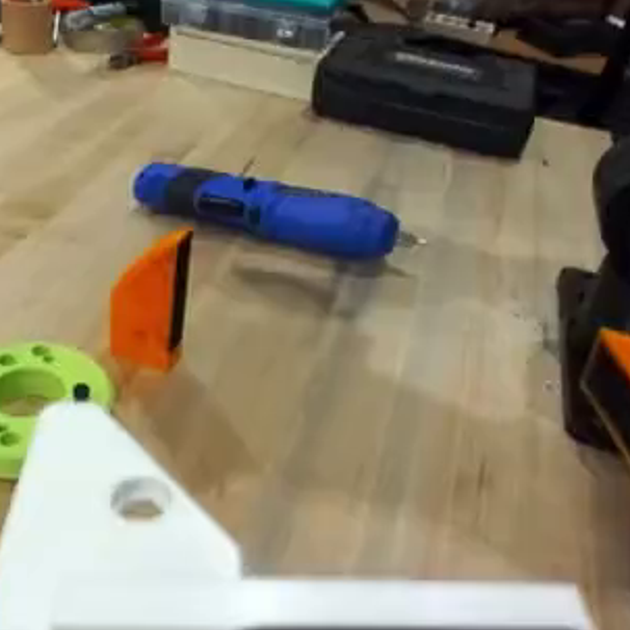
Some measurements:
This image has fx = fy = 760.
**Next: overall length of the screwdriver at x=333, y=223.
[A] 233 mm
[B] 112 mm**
[A] 233 mm

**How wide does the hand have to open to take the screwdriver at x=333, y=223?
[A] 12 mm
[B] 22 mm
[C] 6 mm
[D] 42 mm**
[D] 42 mm

